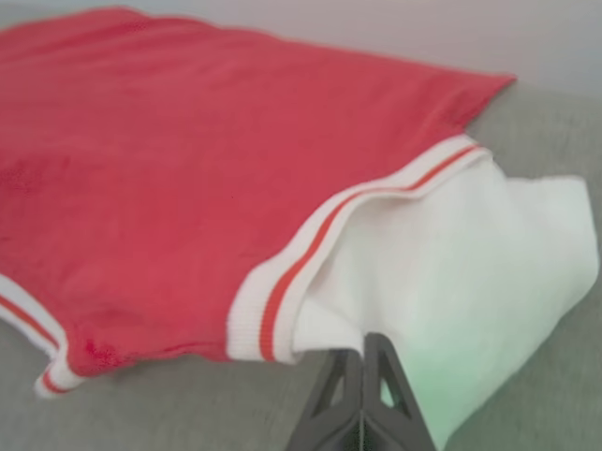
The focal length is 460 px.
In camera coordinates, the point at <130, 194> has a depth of 21 cm.
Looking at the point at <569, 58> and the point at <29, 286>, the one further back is the point at <569, 58>.
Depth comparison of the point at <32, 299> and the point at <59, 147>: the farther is the point at <59, 147>.
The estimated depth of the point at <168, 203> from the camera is 21 cm.
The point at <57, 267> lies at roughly 19 cm from the camera.
